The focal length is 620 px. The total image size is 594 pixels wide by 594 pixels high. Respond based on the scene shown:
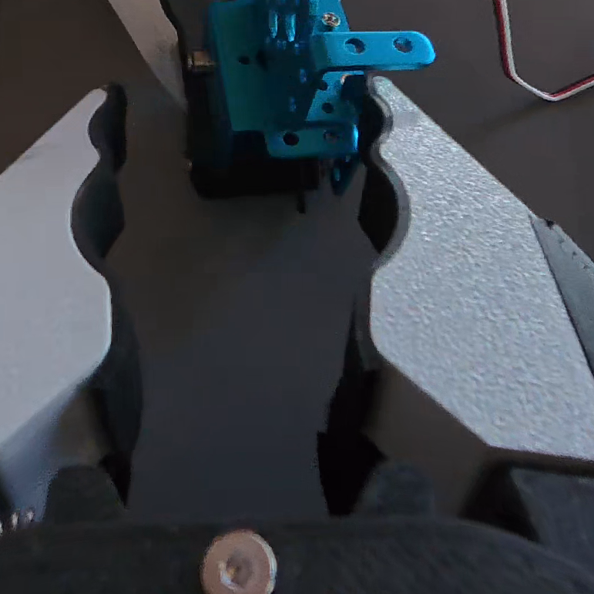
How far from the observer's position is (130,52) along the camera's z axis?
200 millimetres

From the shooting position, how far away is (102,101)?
0.113 meters

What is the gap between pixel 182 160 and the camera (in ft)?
0.617

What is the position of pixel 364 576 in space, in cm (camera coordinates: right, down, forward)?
(0.5, 2.1, 5.8)

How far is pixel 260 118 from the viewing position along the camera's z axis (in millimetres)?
143

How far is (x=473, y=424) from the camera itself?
0.072 metres

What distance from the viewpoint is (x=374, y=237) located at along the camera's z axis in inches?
4.40

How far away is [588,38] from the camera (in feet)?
0.674

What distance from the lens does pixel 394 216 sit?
9.8cm

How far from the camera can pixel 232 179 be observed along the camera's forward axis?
171 millimetres

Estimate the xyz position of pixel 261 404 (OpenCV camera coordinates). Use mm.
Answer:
(-10, 24, 169)
